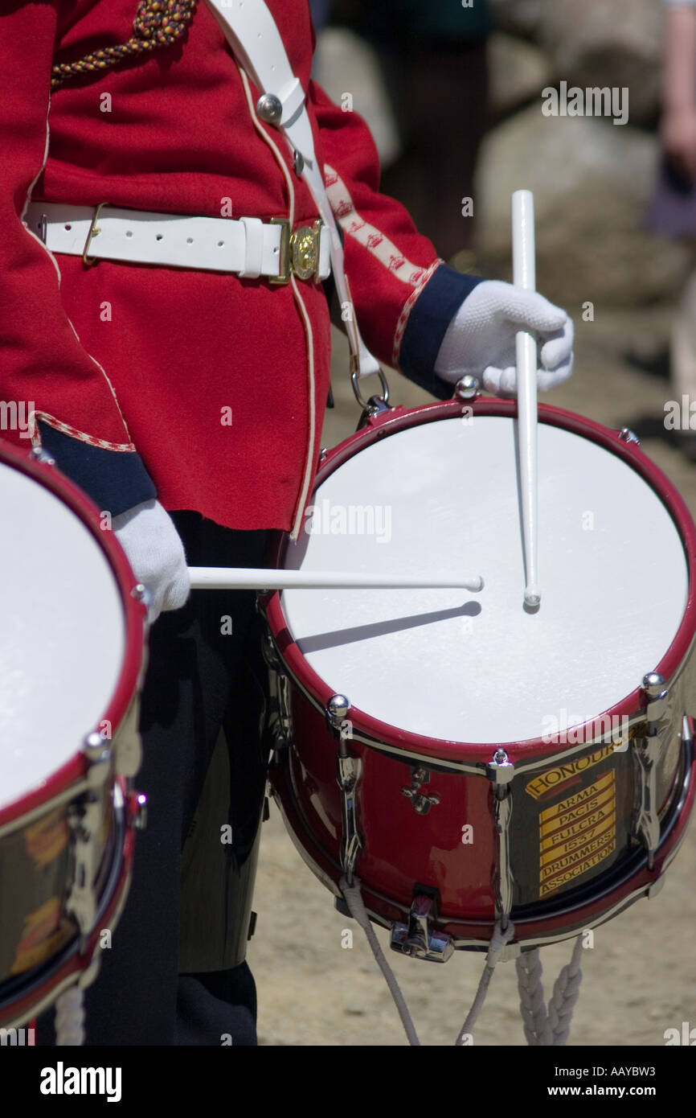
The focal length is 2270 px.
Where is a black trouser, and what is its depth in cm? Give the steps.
Position in the image: (171, 807)
Opposite edges: (153, 1040), (220, 530)
Apparent size = sqrt((220 - 153)^2 + (1040 - 530)^2) = 514 px
True size ≈ 44.4 cm
Distance from the camera = focal length * true size / apparent size = 2270 * 44.4 / 514 = 196.1 cm
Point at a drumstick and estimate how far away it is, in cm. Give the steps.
Position in the image: (526, 388)
Opposite edges: (523, 190), (533, 606)
Apparent size = sqrt((533 - 523)^2 + (606 - 190)^2) = 416 px
True size ≈ 38.2 cm
Distance from the camera = focal length * true size / apparent size = 2270 * 38.2 / 416 = 208.4 cm
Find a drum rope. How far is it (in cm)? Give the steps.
Position in the image: (378, 954)
Opposite edges: (343, 877), (419, 1046)
Apparent size = sqrt((419 - 343)^2 + (1046 - 877)^2) = 185 px
True size ≈ 16.3 cm
Distance from the camera = focal length * true size / apparent size = 2270 * 16.3 / 185 = 200.0 cm
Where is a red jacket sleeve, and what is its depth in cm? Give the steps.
Position in the image: (386, 252)
Opposite edges: (314, 82), (441, 395)
Apparent size = sqrt((441 - 314)^2 + (395 - 82)^2) = 338 px
True size ≈ 32.1 cm
Distance from the camera = focal length * true size / apparent size = 2270 * 32.1 / 338 = 215.6 cm
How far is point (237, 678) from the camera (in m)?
2.030
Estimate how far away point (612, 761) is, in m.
1.937
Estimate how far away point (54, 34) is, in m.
1.783
